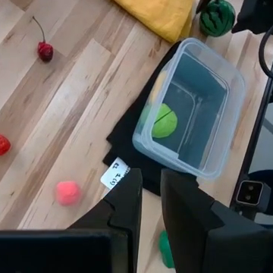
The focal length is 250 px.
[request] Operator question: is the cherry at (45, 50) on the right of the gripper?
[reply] no
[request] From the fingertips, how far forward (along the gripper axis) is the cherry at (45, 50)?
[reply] approximately 238 mm
